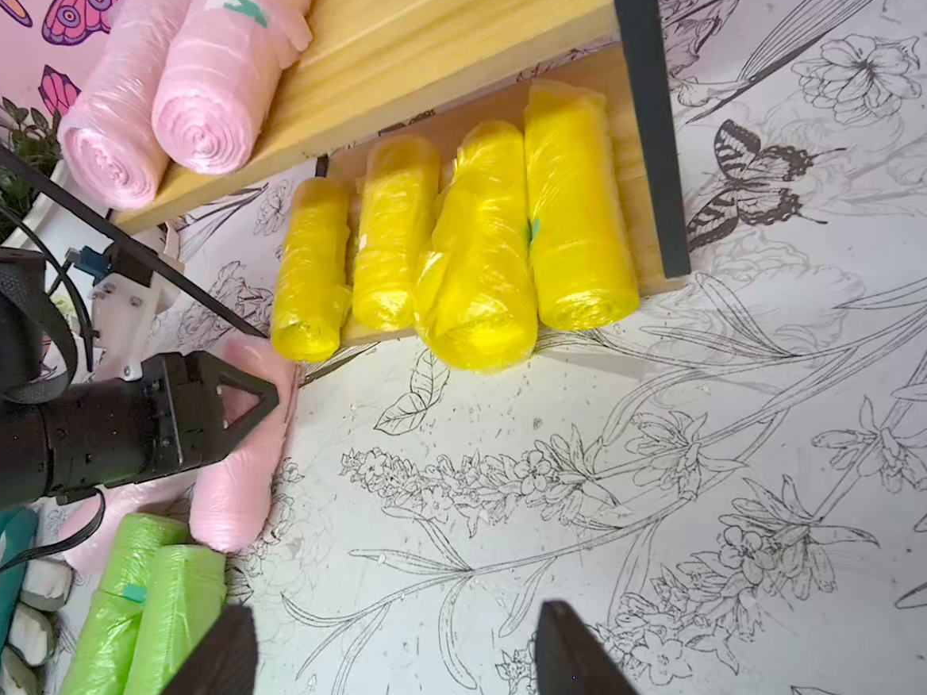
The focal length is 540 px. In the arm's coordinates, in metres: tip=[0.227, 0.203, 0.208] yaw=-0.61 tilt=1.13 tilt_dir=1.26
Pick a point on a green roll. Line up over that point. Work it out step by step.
Green roll: pixel (186, 585)
Spot straight below the gripper: (635, 679)
Offset right in the image ≈ -0.249 m
Offset up in the image ≈ 0.048 m
Image right, in the arm's axes = (cos(yaw), sin(yaw)) = (cos(-0.61), sin(-0.61)) = (0.820, -0.573)
Image up, in the arm's axes = (-sin(yaw), cos(yaw)) = (0.573, 0.820)
Move = offset right × image right + offset up × image up = -0.249 × (0.820, -0.573) + 0.048 × (0.573, 0.820) = (-0.177, 0.182) m
New position = tip + move = (0.227, 0.203) + (-0.177, 0.182) = (0.050, 0.385) m
Distance to move = √((-0.177)² + 0.182²) = 0.254 m
Lined up before the move (within 0.02 m)? 0.254 ≥ 0.02, so no
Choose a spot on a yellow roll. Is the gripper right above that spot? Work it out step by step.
Yellow roll: pixel (578, 248)
Spot straight below the gripper: (635, 679)
Offset right in the image ≈ 0.023 m, ignoring height (the point only appears left of the landing spot because of the viewpoint)
Offset up in the image ≈ 0.182 m
Image right, in the arm's axes = (cos(yaw), sin(yaw)) = (cos(-0.61), sin(-0.61)) = (0.820, -0.573)
Image up, in the arm's axes = (-sin(yaw), cos(yaw)) = (0.573, 0.820)
Move = offset right × image right + offset up × image up = 0.023 × (0.820, -0.573) + 0.182 × (0.573, 0.820) = (0.123, 0.136) m
New position = tip + move = (0.227, 0.203) + (0.123, 0.136) = (0.350, 0.339) m
Distance to move = √(0.123² + 0.136²) = 0.183 m
Lined up (within 0.02 m)? 0.183 ≥ 0.02, so no
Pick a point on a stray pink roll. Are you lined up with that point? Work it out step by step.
Stray pink roll: pixel (234, 486)
Spot straight below the gripper: (635, 679)
Offset right in the image ≈ -0.226 m
Offset up in the image ≈ 0.105 m
Image right, in the arm's axes = (cos(yaw), sin(yaw)) = (cos(-0.61), sin(-0.61)) = (0.820, -0.573)
Image up, in the arm's axes = (-sin(yaw), cos(yaw)) = (0.573, 0.820)
Move = offset right × image right + offset up × image up = -0.226 × (0.820, -0.573) + 0.105 × (0.573, 0.820) = (-0.125, 0.216) m
New position = tip + move = (0.227, 0.203) + (-0.125, 0.216) = (0.102, 0.419) m
Distance to move = √((-0.125)² + 0.216²) = 0.250 m
Lined up (within 0.02 m)? 0.250 ≥ 0.02, so no
